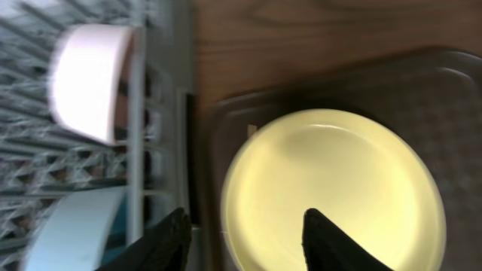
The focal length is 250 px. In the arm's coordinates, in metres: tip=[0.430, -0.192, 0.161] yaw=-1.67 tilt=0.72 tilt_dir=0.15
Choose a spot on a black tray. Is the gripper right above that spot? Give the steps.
Black tray: at (414, 91)
Going straight down, the gripper lands at: (275, 206)
Offset right in the image ≈ 0.141 m
Offset up in the image ≈ 0.114 m
Image right, in the arm's axes = (cos(yaw), sin(yaw)) = (cos(-1.67), sin(-1.67)) = (-0.099, -0.995)
Image up, in the arm's axes = (-sin(yaw), cos(yaw)) = (0.995, -0.099)
Move = offset right × image right + offset up × image up = 0.141 × (-0.099, -0.995) + 0.114 × (0.995, -0.099) = (0.099, -0.152) m
Target = tip + move = (0.430, -0.192) + (0.099, -0.152) = (0.529, -0.344) m
Length of the move = √(0.099² + (-0.152)²) = 0.181 m
Lined up (within 0.02 m)? 0.181 ≥ 0.02, so no
